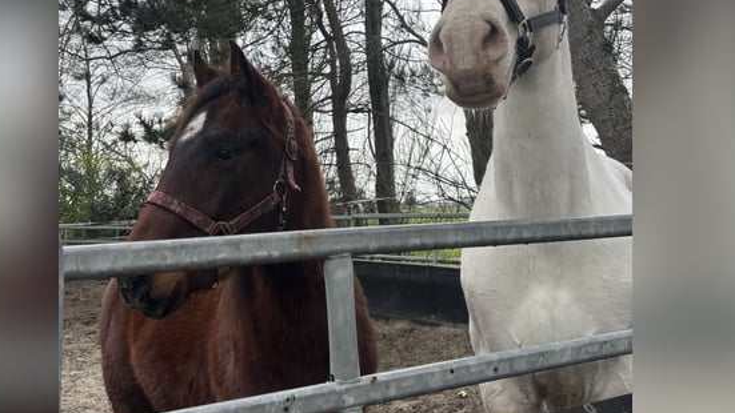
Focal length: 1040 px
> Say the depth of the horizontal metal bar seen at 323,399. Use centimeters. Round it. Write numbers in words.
two hundred one centimetres
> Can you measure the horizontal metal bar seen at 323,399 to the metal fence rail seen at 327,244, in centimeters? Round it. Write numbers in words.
thirty centimetres
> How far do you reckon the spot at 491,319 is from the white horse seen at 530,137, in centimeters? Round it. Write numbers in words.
fifty-seven centimetres
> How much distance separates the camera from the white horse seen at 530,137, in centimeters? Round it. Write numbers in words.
three hundred twelve centimetres
